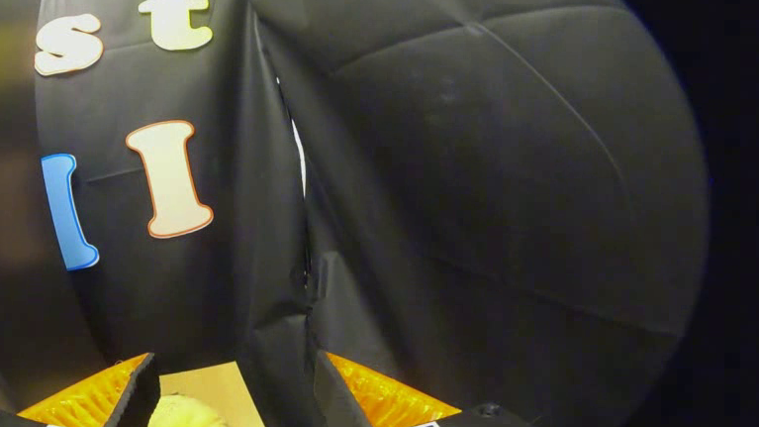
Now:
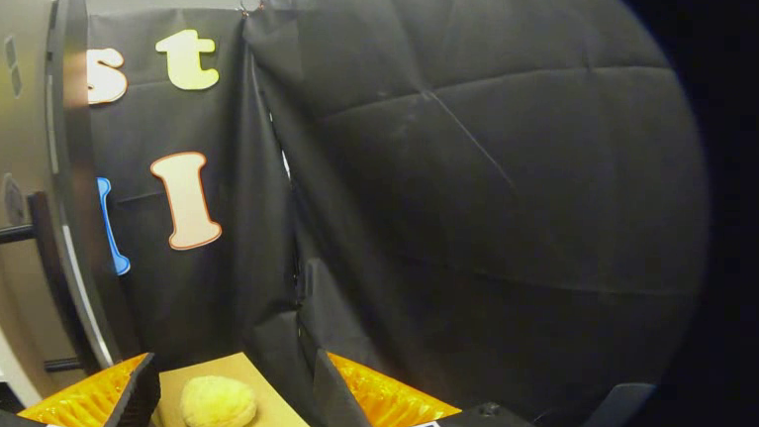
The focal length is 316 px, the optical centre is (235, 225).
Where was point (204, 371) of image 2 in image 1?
[182, 384]
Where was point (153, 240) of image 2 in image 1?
[128, 226]
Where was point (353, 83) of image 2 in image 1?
[368, 22]
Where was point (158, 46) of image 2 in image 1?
[141, 7]
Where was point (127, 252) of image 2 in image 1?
[95, 240]
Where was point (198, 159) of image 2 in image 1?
[184, 128]
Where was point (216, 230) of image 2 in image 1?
[206, 214]
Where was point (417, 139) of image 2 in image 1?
[460, 89]
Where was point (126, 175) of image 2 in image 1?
[97, 150]
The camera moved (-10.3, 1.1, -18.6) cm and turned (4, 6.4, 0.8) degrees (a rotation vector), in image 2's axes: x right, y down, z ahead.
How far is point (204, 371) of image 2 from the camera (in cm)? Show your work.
In image 1: (182, 384)
Lens distortion: too large to triangulate
Depth by eye ≈ 82.3 cm
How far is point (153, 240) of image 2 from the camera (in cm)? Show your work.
In image 1: (128, 226)
Lens distortion: small
Without the rotation = (128, 226) rotated by (-4, -6.4, -0.8) degrees = (87, 251)
Parallax in x = 87 - 153 = -66 px
Pixels from centre = 87 - 235 = -148 px
Depth = (focal length × move right - pixels from centre × move ahead) / parallax = (316 × (-10.3) - (-148) × (-18.6)) / (-66) = (-3254.8 - 2752.8) / (-66) = -6007.6 / (-66) = 91.0 cm
